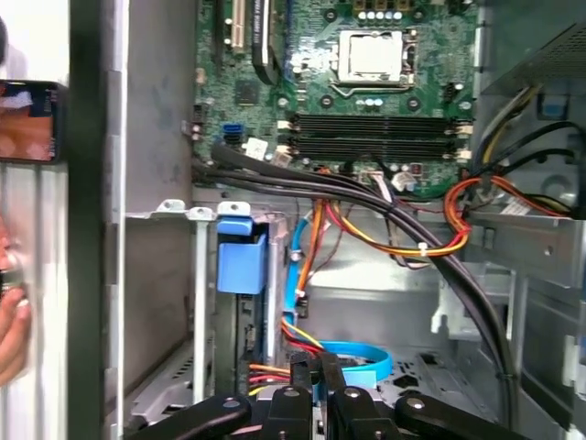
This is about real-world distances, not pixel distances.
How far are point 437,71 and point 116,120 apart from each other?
0.868ft

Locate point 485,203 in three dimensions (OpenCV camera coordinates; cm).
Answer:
(15.8, -1.8, 29.5)

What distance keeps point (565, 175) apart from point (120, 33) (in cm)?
35.8

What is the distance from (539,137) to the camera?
12.42 inches

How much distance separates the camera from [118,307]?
0.618 ft

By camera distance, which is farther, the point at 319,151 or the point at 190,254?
the point at 190,254

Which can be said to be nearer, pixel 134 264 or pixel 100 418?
pixel 100 418

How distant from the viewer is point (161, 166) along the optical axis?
28.3cm

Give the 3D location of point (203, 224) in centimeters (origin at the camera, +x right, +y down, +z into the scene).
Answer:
(-4.8, 0.0, 19.6)

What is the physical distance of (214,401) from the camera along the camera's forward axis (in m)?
0.10

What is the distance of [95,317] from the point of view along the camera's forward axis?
0.18 m

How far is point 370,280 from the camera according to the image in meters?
0.34

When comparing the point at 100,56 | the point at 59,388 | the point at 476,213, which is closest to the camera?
the point at 100,56

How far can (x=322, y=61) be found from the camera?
322mm

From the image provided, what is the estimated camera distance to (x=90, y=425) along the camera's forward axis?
187 mm

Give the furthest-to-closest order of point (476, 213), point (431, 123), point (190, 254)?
point (190, 254) > point (431, 123) > point (476, 213)

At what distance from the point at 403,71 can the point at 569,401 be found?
263mm

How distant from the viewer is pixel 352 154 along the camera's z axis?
1.042 ft

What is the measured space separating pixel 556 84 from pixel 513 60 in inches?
2.29

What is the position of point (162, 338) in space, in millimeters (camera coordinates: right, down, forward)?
(-104, 90, 285)

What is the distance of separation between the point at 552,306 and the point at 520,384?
0.196 ft

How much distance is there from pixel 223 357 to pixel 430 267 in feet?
0.72

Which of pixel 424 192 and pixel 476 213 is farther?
pixel 424 192
